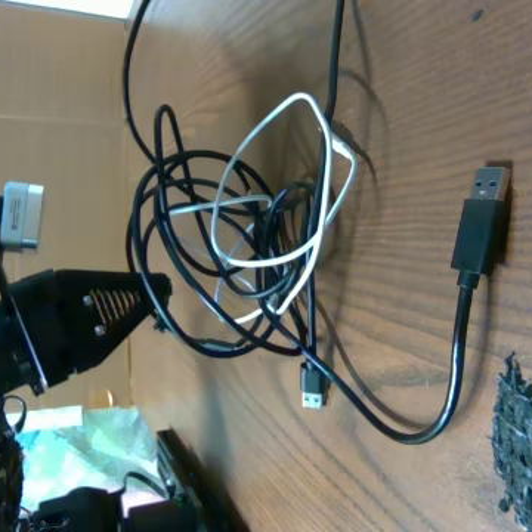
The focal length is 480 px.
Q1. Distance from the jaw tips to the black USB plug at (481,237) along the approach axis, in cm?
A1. 8.8 centimetres

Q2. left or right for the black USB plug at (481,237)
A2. Right

